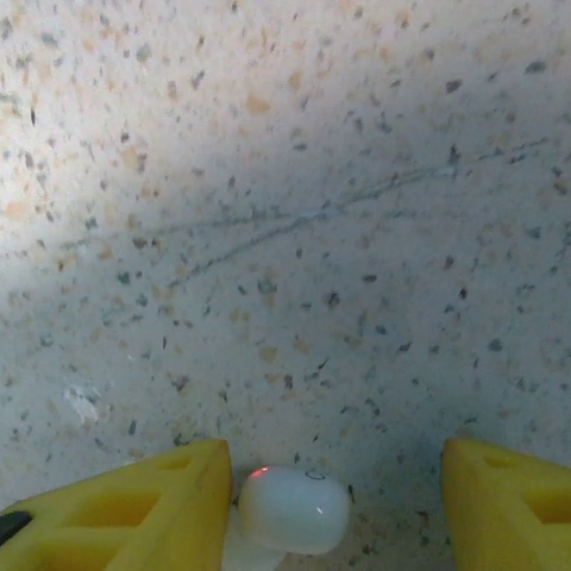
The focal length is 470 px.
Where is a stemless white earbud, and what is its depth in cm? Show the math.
Pixel: (294, 510)
Opposite edges: (240, 502), (348, 518)
Size in the image = sqrt((348 - 240)**2 + (518 - 502)**2) = 109 px
Real size ~ 2.2 cm
Distance from the camera = focal length * real size / size in the image = 470 * 2.2 / 109 = 9.5 cm
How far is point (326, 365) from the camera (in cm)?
9.9
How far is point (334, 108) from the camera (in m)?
0.102
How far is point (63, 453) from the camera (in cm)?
9.9
